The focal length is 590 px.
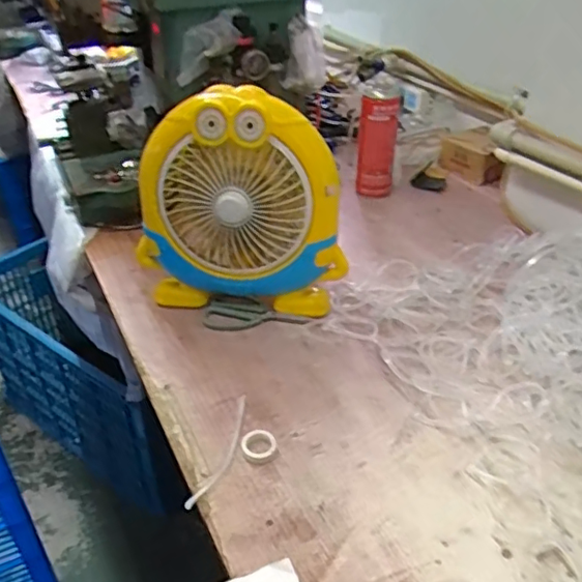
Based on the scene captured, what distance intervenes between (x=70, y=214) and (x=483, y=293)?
27.48 inches

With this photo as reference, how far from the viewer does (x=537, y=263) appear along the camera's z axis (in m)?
0.741

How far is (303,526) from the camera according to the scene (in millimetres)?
526

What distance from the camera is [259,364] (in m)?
0.697

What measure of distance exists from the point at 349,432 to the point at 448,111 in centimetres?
91.4

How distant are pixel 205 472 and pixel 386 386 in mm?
225

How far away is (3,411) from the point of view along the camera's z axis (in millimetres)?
1604

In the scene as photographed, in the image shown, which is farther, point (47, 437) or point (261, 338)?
point (47, 437)

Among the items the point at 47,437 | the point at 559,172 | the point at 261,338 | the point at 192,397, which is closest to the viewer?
the point at 192,397

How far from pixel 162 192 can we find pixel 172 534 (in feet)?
3.066

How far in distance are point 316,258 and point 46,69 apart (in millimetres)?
1517

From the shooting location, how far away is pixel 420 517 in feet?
1.753

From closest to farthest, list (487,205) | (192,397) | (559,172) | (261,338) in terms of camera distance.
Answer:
1. (192,397)
2. (261,338)
3. (559,172)
4. (487,205)

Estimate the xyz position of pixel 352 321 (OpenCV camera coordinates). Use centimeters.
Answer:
(7.8, 3.8, 74.1)

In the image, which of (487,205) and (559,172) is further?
(487,205)

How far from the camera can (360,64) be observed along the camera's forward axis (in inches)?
53.57

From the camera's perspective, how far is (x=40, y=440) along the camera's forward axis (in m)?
1.529

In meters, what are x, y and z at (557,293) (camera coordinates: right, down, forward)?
(0.319, 0.003, 0.704)

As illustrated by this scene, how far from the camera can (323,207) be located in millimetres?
700

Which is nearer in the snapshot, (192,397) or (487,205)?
(192,397)

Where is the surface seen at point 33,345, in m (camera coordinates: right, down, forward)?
(-0.578, 0.122, 1.323)

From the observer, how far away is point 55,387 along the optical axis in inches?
55.79

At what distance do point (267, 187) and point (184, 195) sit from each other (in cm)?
11.4
